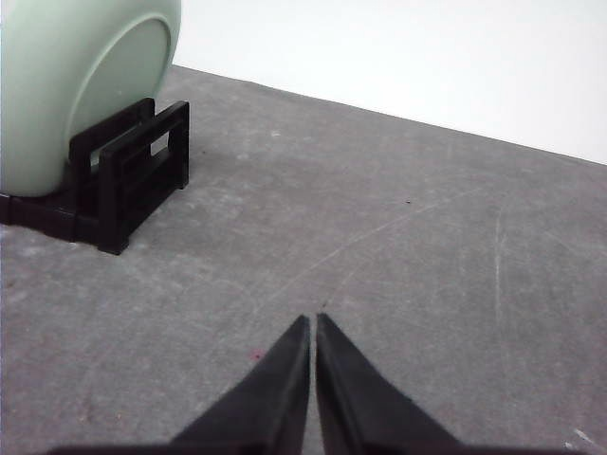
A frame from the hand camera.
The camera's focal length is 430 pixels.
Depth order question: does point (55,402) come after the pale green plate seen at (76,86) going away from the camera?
no
